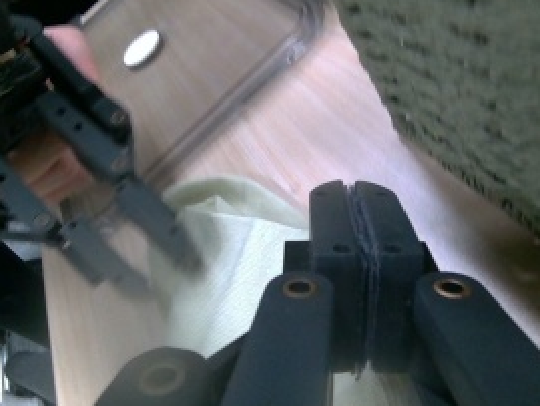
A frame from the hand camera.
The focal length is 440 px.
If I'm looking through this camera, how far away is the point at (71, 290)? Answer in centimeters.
25.3 centimeters.
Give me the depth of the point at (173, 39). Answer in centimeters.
33.8 centimeters.
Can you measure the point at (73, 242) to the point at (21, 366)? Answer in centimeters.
25.8 centimeters.
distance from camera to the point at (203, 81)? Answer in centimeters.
28.5 centimeters.
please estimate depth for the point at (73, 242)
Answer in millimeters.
166 millimeters.
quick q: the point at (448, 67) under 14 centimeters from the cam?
Yes.
